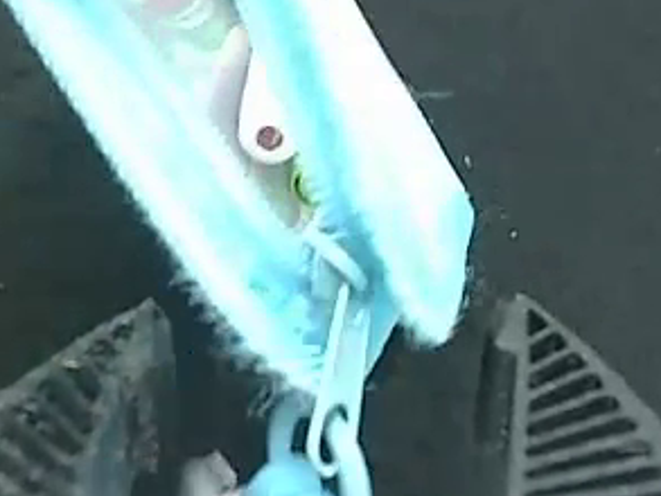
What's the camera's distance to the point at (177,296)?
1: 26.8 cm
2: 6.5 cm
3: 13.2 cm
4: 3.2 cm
1

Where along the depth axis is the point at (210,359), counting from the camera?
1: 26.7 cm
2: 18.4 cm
1

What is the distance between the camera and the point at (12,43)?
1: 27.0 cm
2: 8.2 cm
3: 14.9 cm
1

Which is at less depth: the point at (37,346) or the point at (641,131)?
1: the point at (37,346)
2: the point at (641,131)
1

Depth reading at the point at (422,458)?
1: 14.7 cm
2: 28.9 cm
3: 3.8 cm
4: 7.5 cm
2

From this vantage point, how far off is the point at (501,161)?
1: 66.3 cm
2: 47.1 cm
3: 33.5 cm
3

